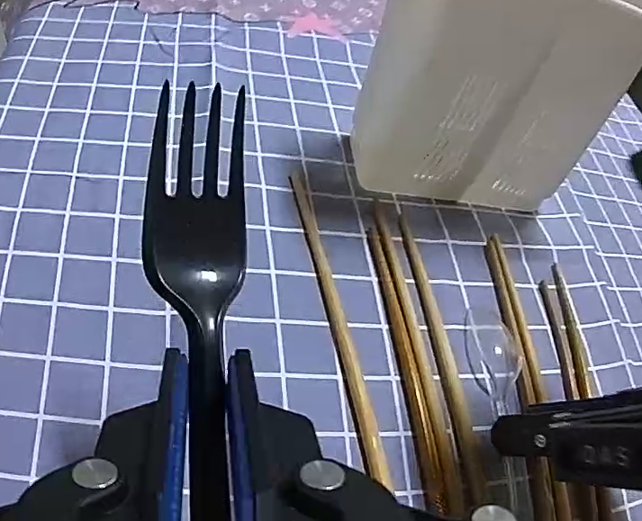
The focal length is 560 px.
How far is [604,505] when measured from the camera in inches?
9.53

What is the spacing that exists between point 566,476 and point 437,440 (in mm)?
90

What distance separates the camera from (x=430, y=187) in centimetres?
32.3

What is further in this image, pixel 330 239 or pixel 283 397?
pixel 330 239

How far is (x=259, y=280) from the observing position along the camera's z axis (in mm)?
268

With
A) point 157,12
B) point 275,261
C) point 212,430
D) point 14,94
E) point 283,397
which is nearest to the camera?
point 212,430

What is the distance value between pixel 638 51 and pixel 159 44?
0.313 metres

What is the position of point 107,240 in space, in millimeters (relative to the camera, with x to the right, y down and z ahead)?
(-104, -9, 257)

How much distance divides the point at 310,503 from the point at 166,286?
7.1 centimetres

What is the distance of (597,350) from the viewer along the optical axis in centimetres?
30.0

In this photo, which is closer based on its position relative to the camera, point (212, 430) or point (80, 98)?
point (212, 430)

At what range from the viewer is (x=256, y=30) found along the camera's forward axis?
15.77 inches

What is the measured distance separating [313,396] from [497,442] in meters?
0.092

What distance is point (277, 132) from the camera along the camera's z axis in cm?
33.4

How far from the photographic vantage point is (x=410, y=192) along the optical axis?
1.064 ft

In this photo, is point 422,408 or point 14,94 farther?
point 14,94

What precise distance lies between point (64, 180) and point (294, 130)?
14.4 cm

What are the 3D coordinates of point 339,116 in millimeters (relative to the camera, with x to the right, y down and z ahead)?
(14, -94, 358)

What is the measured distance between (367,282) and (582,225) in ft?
0.587

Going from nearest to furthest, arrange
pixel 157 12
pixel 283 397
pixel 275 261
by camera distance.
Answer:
pixel 283 397
pixel 275 261
pixel 157 12

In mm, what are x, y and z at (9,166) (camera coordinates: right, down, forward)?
(-170, -52, 267)

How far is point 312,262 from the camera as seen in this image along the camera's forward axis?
0.284 metres

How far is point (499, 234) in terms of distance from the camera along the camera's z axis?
0.333 metres
